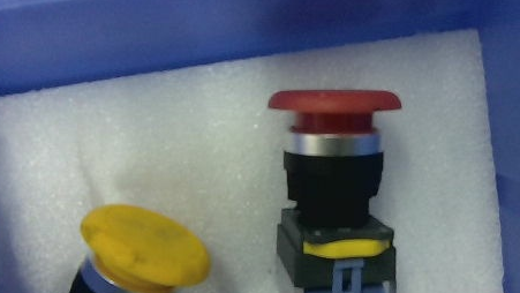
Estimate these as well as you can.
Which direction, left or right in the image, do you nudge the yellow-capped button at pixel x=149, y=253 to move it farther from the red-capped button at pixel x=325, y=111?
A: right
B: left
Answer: B
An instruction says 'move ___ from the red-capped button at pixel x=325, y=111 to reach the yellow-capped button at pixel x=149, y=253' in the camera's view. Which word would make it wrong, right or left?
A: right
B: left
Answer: A
